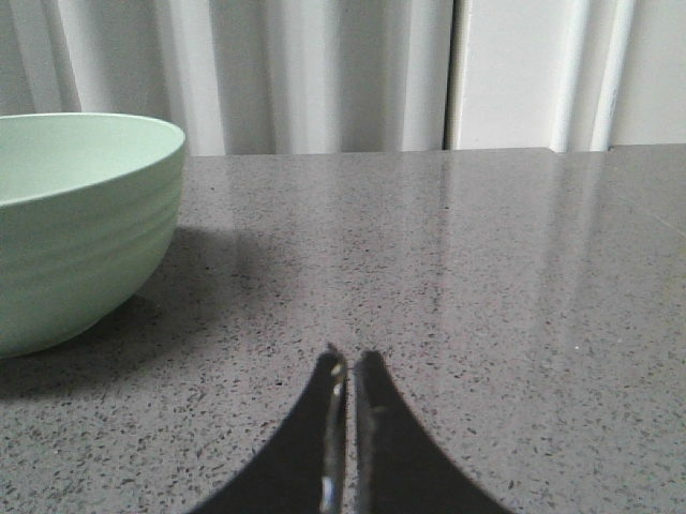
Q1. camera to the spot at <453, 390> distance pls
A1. Somewhere near 0.240 metres.

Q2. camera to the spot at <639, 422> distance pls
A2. Somewhere near 0.221 metres.

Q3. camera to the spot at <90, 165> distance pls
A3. Somewhere near 0.359 metres.

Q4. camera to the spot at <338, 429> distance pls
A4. Somewhere near 0.083 metres.

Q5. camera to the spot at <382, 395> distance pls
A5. Somewhere near 0.091 metres.

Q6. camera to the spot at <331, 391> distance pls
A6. Somewhere near 0.094 metres.

